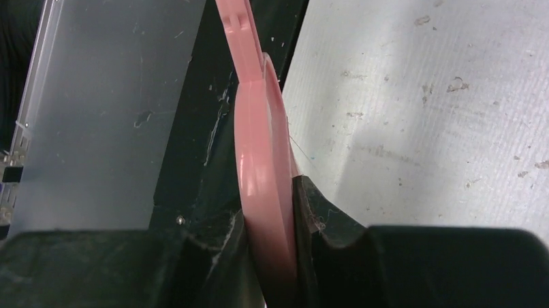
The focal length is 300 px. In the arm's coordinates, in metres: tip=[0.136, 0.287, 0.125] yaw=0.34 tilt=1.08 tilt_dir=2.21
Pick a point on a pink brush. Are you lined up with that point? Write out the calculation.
Pink brush: pixel (268, 170)
Spot straight below the gripper: (348, 183)
Error right in the picture: about 0.029 m, ignoring height (the point only appears left of the landing spot because of the viewpoint)
Error up in the picture: about 0.004 m
Picture right, in the arm's axes = (cos(yaw), sin(yaw)) = (cos(0.34), sin(0.34)) = (0.943, 0.333)
Picture up, in the arm's axes = (-sin(yaw), cos(yaw)) = (-0.333, 0.943)
Move = error right * picture right + error up * picture up = 0.029 * (0.943, 0.333) + 0.004 * (-0.333, 0.943) = (0.026, 0.013) m
New position = tip + move = (0.136, 0.287) + (0.026, 0.013) = (0.162, 0.300) m
Length of the move = sqrt(0.026^2 + 0.013^2) = 0.029 m
Lined up (within 0.02 m)? 0.029 >= 0.02, so no
